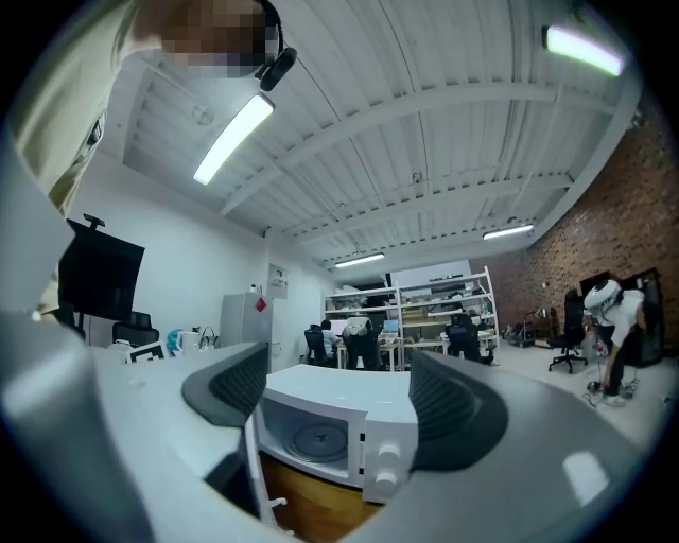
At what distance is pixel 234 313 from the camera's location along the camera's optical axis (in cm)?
165.7

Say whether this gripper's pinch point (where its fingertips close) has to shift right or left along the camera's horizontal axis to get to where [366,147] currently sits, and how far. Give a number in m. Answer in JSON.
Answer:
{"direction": "right", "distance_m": 0.335}

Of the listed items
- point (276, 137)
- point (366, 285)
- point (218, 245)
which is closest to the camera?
point (276, 137)

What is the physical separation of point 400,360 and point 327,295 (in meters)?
2.06

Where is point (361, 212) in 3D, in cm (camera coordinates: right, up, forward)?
(39.6, 84.2, 254.8)

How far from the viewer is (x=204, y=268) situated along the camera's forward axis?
172.0 cm

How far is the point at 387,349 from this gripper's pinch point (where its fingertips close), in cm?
239.8

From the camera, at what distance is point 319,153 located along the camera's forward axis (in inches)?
62.48

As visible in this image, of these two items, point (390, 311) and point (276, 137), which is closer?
point (276, 137)

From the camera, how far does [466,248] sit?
2.92 m

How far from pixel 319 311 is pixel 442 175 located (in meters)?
3.36

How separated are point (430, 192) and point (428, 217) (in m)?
0.63

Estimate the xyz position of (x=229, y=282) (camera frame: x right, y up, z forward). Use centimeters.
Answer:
(-151.1, -26.6, 200.2)

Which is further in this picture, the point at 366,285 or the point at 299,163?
the point at 366,285

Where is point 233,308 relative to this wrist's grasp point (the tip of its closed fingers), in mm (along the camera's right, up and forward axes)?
(-1234, -481, 1591)

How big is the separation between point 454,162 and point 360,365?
289.2 cm

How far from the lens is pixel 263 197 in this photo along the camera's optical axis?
2.07m

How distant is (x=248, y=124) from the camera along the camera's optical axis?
0.90m

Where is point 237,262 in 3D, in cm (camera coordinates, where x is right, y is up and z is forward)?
(-148.7, 1.9, 215.9)

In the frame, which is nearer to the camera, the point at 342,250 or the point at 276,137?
the point at 276,137

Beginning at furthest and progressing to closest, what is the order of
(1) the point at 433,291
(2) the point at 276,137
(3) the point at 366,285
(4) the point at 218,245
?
(3) the point at 366,285 > (1) the point at 433,291 > (4) the point at 218,245 > (2) the point at 276,137

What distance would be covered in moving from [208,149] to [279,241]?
182.1 cm

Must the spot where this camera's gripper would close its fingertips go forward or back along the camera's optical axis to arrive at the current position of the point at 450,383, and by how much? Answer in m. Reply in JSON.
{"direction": "back", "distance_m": 0.051}

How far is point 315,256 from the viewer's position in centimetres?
371.2

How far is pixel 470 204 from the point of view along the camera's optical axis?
221.5 centimetres

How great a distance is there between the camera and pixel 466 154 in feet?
4.79

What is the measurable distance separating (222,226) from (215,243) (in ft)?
0.93
